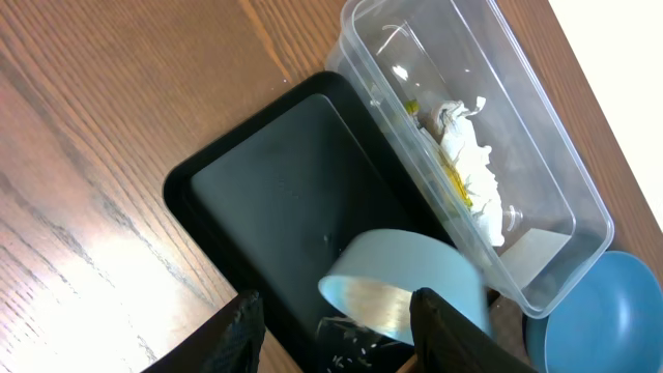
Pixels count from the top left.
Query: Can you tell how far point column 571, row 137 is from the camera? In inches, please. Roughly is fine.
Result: 17
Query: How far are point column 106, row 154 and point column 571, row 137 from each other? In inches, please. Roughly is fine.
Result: 21
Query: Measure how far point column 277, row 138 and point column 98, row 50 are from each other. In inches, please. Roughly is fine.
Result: 7
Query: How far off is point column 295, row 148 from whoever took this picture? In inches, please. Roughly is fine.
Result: 13
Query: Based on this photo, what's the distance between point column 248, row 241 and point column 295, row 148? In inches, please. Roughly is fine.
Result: 4
